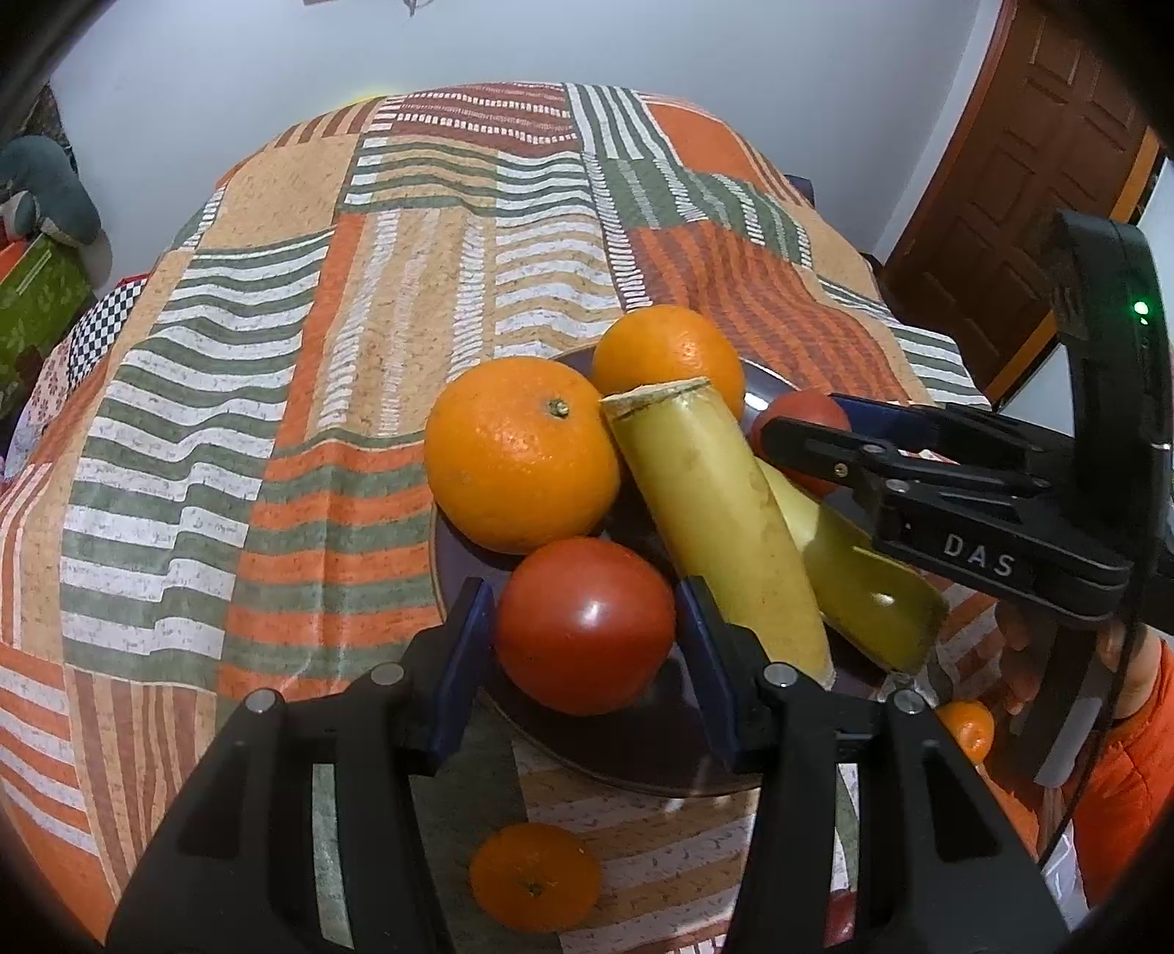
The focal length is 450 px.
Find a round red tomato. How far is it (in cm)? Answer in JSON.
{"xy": [585, 624], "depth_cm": 9.8}
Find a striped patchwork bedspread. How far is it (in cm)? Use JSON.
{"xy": [294, 368], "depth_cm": 19.6}
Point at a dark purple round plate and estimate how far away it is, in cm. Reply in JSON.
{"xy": [624, 742], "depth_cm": 12.1}
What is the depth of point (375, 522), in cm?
16.2
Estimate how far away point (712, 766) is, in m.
0.12
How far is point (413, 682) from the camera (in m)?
0.07
